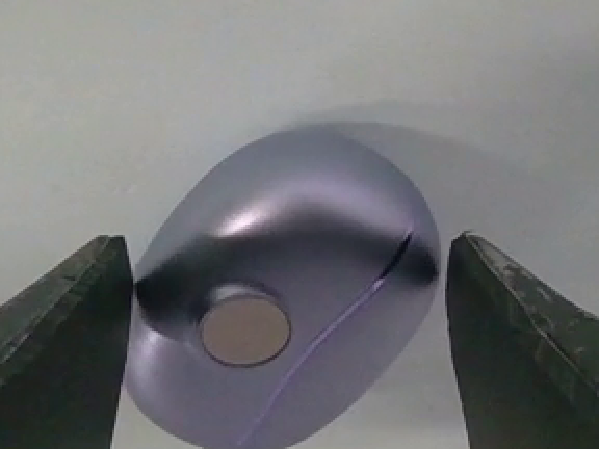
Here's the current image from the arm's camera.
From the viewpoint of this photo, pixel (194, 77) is 15 cm away.
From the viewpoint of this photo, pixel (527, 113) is 17 cm away.
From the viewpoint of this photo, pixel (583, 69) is 16 cm away.
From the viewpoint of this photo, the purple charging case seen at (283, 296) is 15 cm away.
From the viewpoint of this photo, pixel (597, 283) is 19 cm away.
